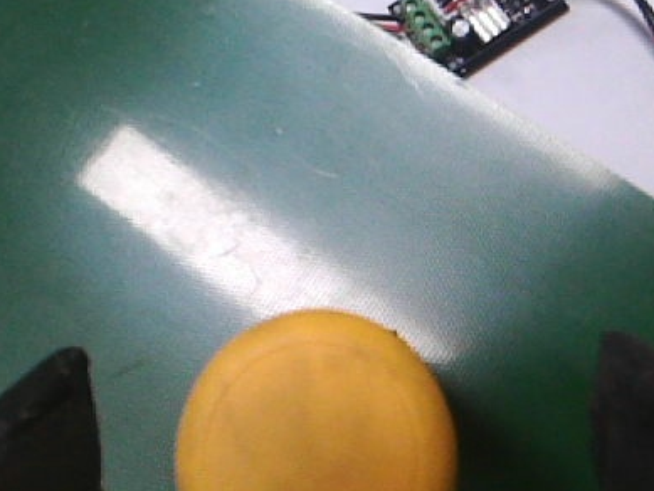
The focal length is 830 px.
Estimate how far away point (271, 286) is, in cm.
18.9
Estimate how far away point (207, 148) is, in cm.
19.9
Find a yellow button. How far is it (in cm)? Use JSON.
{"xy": [315, 446], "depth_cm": 12.1}
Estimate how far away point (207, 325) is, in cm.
18.8
